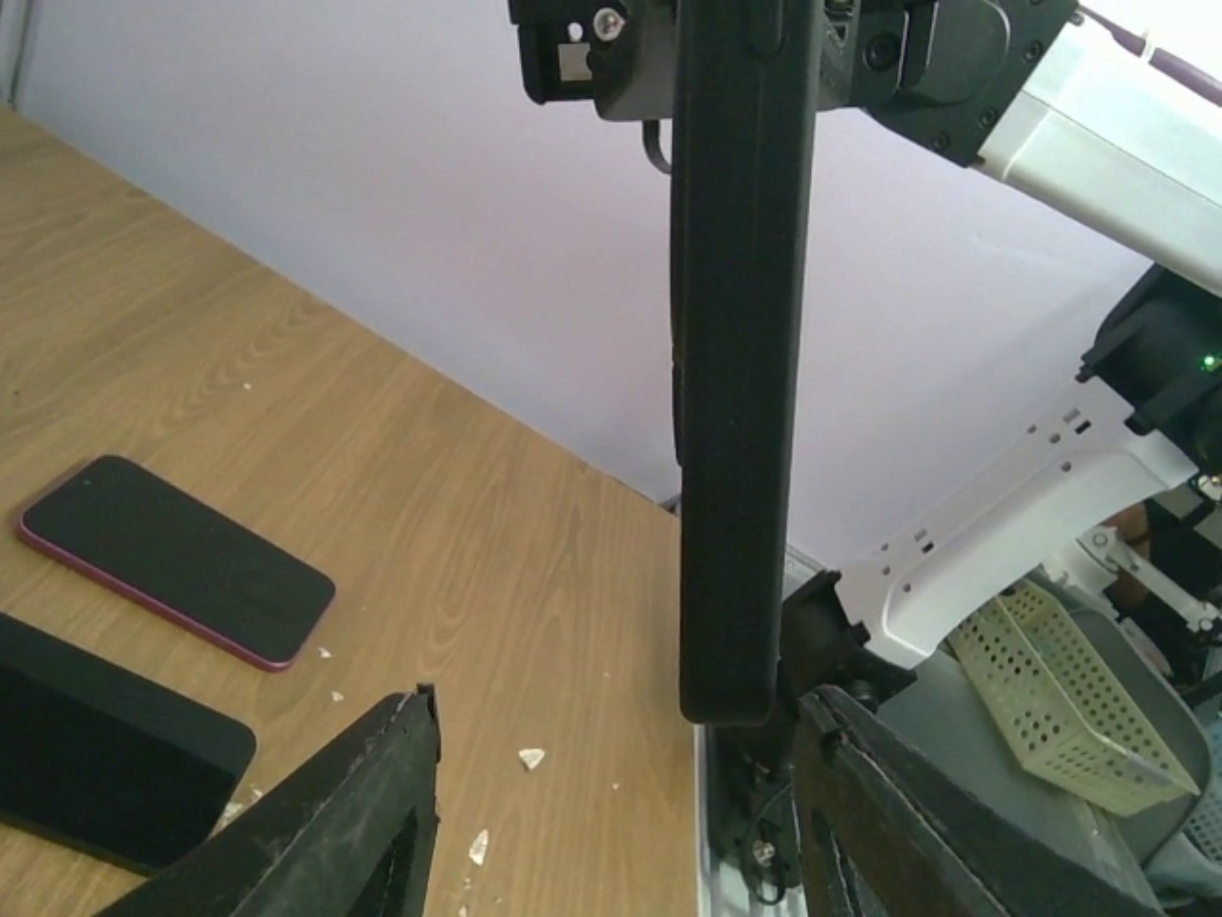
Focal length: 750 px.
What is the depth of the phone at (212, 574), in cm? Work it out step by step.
Real span: about 14.5 cm
Edges: (53, 488), (312, 628)
Span in pixels = sqrt((312 - 53)^2 + (628 - 488)^2) = 294 px
Depth = focal length * real span / span in pixels = 750 * 14.5 / 294 = 37.0 cm
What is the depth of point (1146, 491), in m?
0.387
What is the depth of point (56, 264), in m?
0.500
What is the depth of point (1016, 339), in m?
0.690
